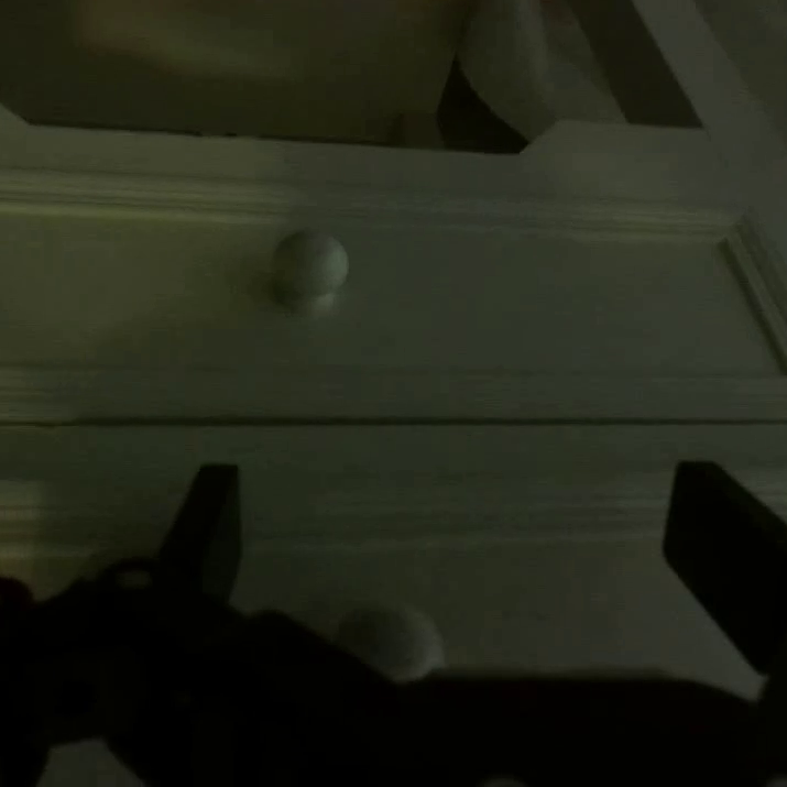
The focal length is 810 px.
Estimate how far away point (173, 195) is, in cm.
21.6
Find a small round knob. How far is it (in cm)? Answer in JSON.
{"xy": [313, 260], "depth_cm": 19.7}
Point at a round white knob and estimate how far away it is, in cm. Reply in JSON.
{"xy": [391, 653], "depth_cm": 14.7}
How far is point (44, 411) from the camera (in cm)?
17.7
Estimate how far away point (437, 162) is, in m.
0.244
